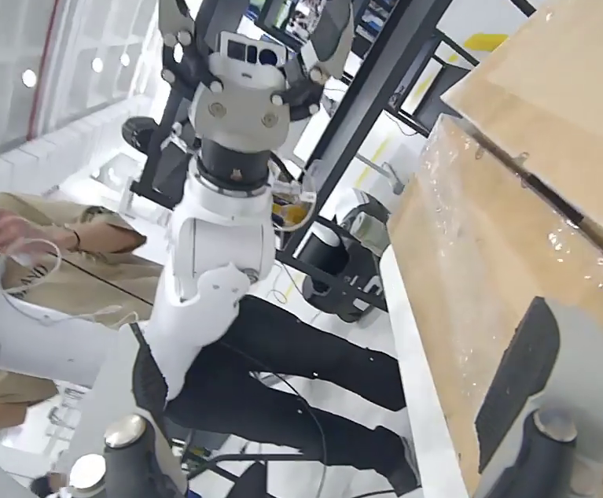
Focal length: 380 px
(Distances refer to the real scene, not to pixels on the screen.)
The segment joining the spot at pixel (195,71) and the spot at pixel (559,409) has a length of 29.3cm.
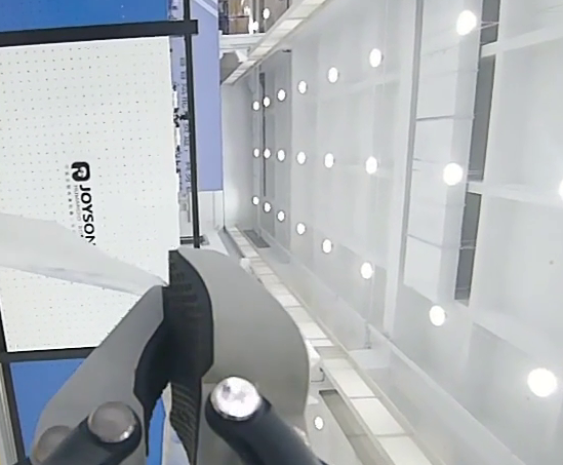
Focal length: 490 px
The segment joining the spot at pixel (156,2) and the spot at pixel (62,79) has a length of 52.5cm.
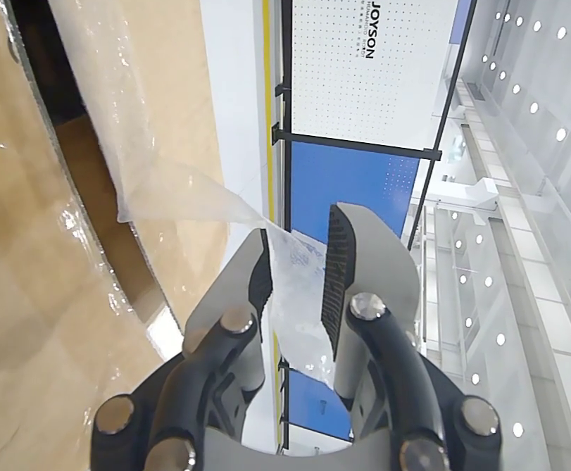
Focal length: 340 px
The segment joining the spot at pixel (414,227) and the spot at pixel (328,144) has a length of 89.4cm.
